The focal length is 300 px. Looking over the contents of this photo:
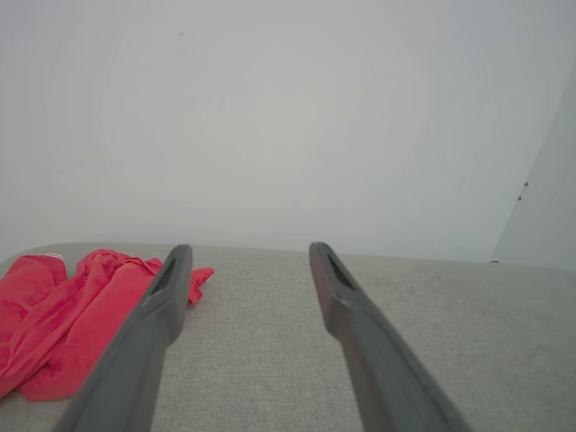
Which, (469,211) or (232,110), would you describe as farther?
(469,211)

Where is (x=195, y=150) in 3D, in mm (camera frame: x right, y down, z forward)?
(-174, -123, 538)

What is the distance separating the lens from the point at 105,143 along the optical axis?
49.7cm

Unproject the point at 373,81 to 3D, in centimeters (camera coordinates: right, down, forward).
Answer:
(15.8, -24.9, 55.8)

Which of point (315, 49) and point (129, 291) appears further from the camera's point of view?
point (315, 49)

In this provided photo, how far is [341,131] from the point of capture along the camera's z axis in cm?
58.4

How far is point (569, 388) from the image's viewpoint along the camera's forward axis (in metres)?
0.279

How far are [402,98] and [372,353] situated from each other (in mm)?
611

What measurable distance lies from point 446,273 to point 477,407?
0.197m

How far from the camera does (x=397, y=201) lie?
0.679 meters

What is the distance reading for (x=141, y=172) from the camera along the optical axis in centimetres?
53.3

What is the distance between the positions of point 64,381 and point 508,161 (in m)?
0.857

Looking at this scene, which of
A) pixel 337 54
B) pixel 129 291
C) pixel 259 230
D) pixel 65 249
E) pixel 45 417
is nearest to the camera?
pixel 45 417

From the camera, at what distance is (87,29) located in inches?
16.45

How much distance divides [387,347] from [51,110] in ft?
2.022

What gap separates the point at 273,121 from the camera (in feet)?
1.797

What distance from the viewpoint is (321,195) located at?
0.634 m

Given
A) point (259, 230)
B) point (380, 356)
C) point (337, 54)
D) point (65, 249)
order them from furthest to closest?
point (259, 230) > point (337, 54) > point (65, 249) > point (380, 356)

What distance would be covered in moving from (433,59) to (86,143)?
25.95 inches

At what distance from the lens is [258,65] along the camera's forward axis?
1.642 feet

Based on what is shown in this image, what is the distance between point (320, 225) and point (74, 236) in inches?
20.56

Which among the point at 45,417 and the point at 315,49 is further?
the point at 315,49

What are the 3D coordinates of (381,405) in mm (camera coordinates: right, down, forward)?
(18, 36, 59)
